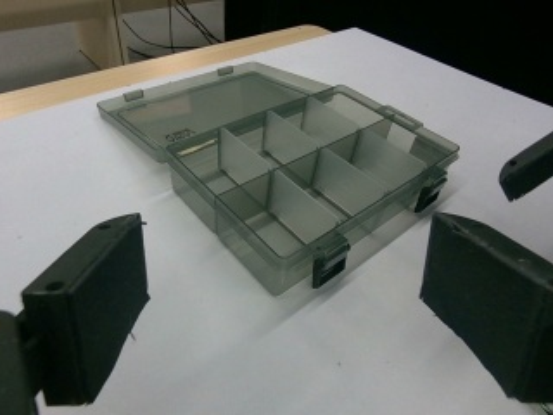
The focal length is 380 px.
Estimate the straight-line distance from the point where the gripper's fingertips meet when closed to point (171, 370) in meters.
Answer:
0.128

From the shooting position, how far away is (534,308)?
69 mm

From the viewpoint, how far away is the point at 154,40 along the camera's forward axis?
207.6cm

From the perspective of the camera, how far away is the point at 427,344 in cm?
22.6

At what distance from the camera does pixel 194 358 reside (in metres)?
0.202

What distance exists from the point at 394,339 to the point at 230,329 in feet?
0.319

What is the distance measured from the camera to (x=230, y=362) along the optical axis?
203 mm

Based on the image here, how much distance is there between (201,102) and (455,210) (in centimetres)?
26.5

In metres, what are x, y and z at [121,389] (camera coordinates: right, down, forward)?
(-0.079, 0.093, 0.185)

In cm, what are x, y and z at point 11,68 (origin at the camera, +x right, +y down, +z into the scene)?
(-132.7, -69.7, 179.0)

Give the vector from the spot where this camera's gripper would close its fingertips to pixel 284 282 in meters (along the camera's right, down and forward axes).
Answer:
(0.001, 0.037, 0.109)

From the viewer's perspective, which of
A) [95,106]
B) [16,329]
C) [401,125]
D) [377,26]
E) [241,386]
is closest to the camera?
[16,329]

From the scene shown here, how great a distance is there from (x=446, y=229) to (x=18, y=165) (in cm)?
32.8

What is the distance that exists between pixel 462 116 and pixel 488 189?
129 mm

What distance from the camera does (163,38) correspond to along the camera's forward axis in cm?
210.2

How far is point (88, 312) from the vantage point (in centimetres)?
6.8

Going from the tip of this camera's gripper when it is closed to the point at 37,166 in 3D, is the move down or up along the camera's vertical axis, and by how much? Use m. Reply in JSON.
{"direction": "up", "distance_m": 0.041}

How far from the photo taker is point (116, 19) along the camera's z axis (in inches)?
60.41

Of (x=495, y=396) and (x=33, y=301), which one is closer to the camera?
(x=33, y=301)

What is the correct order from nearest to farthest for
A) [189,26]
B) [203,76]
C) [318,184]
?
[318,184], [203,76], [189,26]

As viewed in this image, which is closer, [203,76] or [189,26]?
[203,76]

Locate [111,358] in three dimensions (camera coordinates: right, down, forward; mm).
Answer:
(-35, 32, 78)

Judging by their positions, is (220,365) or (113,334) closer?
(113,334)

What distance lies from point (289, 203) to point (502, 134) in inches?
11.43

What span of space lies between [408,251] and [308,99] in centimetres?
16.1

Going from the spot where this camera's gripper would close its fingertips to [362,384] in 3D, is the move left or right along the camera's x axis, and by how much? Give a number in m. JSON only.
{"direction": "right", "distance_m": 0.042}

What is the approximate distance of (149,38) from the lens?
2.092 meters
